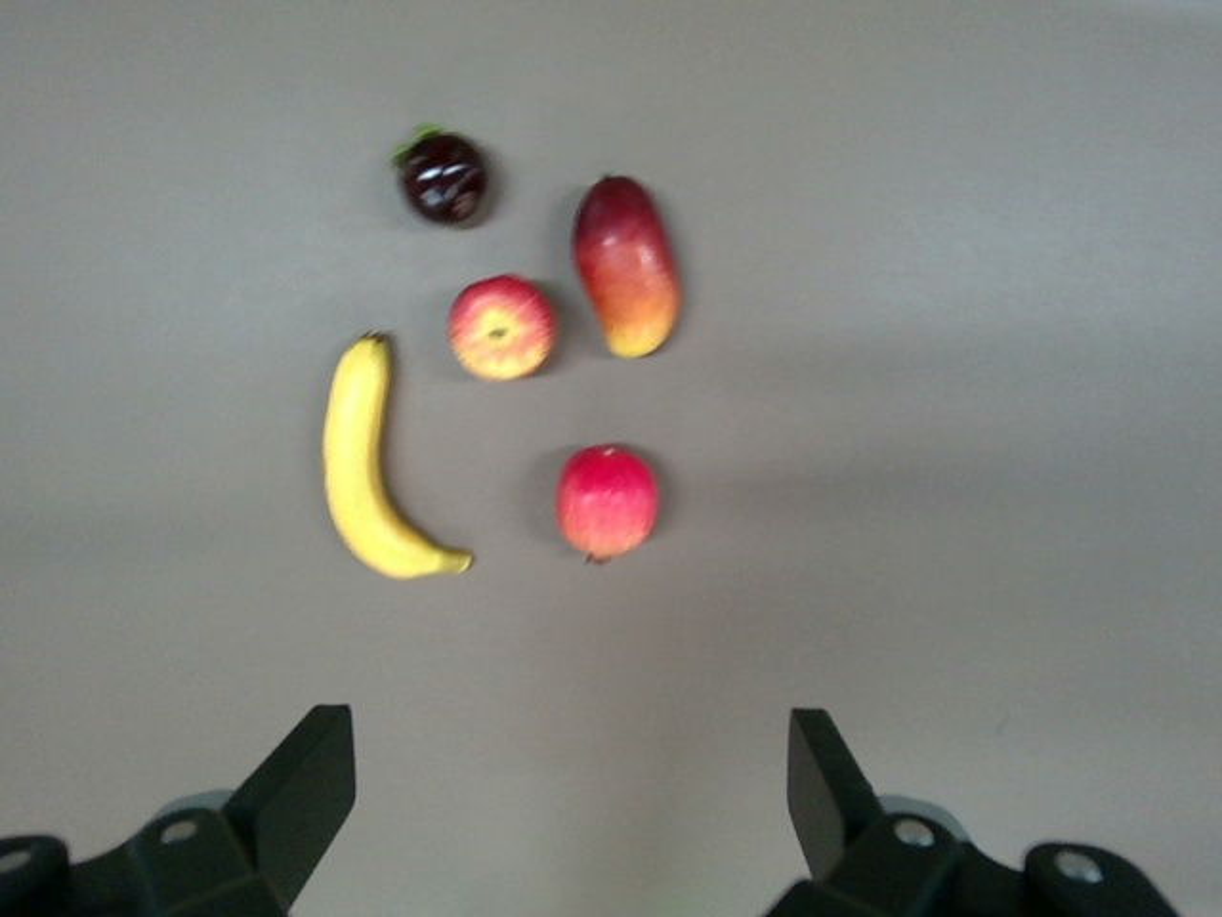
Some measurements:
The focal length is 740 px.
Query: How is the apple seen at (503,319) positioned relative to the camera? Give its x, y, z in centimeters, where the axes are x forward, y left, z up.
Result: [49.8, 7.6, 9.9]
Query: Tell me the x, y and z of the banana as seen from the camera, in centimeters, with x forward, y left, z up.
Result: [55.4, 18.4, -4.5]
